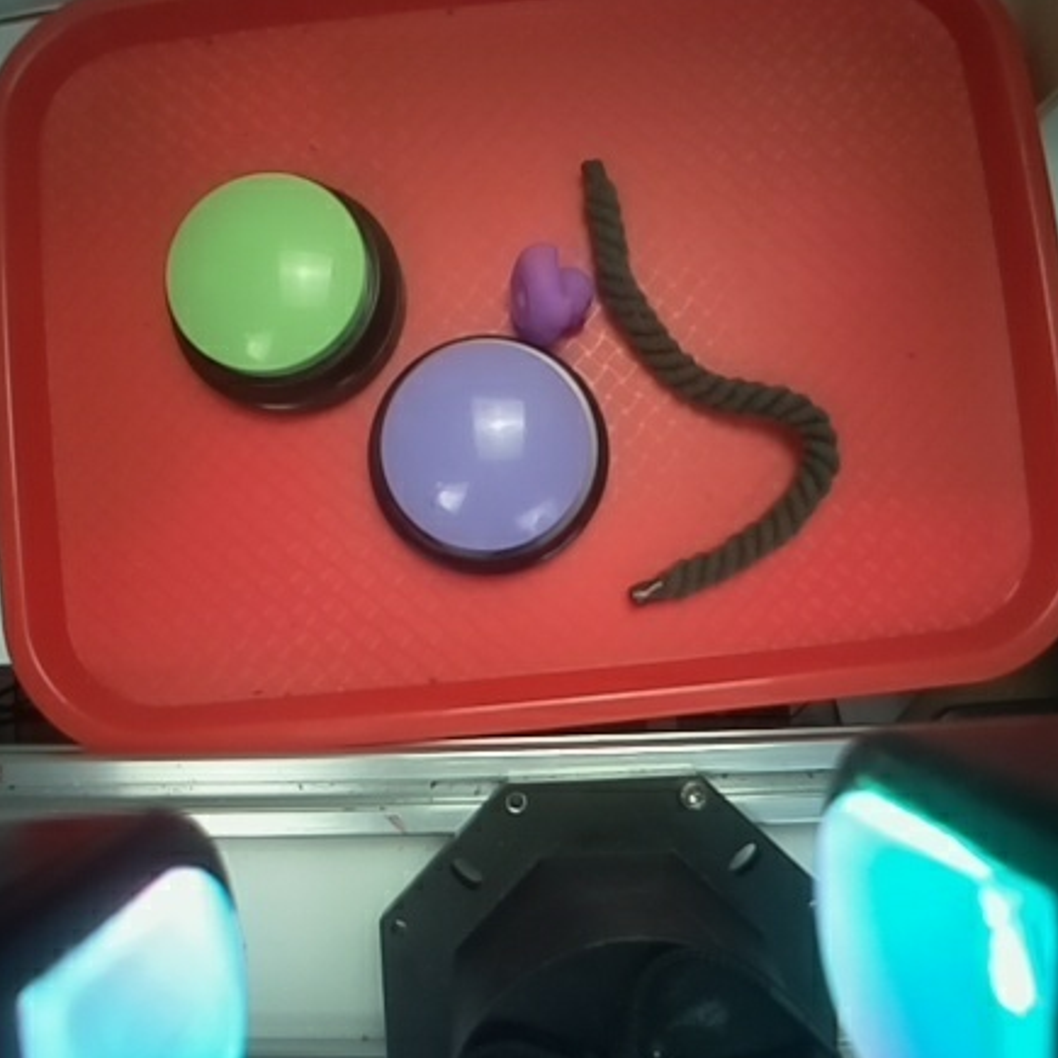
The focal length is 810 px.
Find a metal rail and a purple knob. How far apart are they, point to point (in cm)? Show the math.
Metal rail: at (531, 764), depth ~ 28.2 cm
Purple knob: at (548, 293), depth ~ 27.3 cm
Difference in the image plane ~ 16.3 cm
Depth difference = 28.2 - 27.3 = 0.9 cm
Straight-line distance = sqrt(difference in the image plane**2 + depth difference**2) = sqrt(16.3**2 + 0.9**2) = 16.3 cm
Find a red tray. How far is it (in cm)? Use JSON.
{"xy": [288, 657], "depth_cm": 29.8}
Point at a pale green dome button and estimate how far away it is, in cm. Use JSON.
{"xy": [271, 273], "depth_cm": 26.9}
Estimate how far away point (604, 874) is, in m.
0.241
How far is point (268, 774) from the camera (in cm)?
28.6
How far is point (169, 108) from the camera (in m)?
0.304
